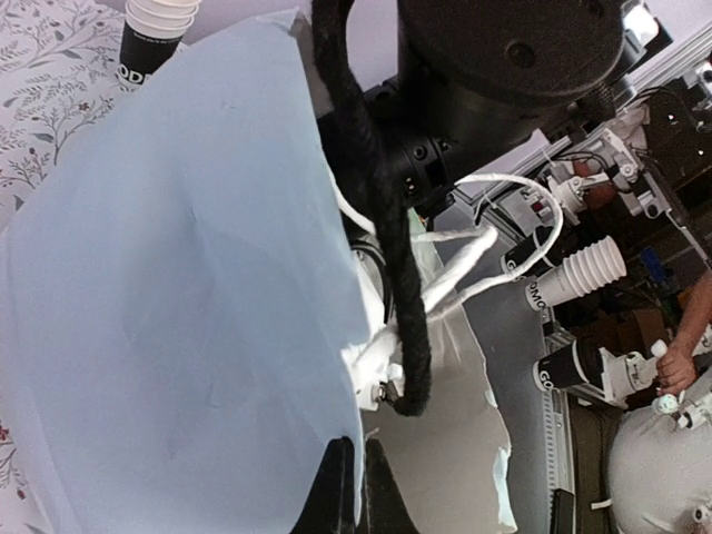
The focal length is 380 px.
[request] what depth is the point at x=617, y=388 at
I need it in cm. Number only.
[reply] 76.4
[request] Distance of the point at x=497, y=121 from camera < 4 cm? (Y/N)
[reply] N.
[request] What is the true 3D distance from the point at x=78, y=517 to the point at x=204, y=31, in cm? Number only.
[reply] 66.0
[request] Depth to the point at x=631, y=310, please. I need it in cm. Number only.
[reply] 194.1
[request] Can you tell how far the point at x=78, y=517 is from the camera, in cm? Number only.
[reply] 11.9
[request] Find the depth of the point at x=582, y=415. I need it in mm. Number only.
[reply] 692
